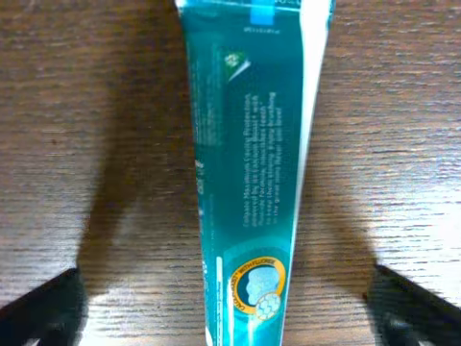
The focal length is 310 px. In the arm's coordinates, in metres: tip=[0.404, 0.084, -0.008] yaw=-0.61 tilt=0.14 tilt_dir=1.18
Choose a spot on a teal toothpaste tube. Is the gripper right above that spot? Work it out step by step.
Teal toothpaste tube: pixel (254, 38)
Spot straight below the gripper: (226, 283)
Error right in the picture ≈ 0.005 m
Error up in the picture ≈ 0.068 m
Picture right, in the arm's axes = (cos(yaw), sin(yaw)) = (cos(-0.61), sin(-0.61)) = (0.820, -0.573)
Picture up, in the arm's axes = (-sin(yaw), cos(yaw)) = (0.573, 0.820)
Move = error right × picture right + error up × picture up = 0.005 × (0.820, -0.573) + 0.068 × (0.573, 0.820) = (0.043, 0.053) m
Target = tip + move = (0.404, 0.084) + (0.043, 0.053) = (0.447, 0.137) m
Distance to move = √(0.043² + 0.053²) = 0.068 m
Lined up (within 0.02 m)? 0.068 ≥ 0.02, so no
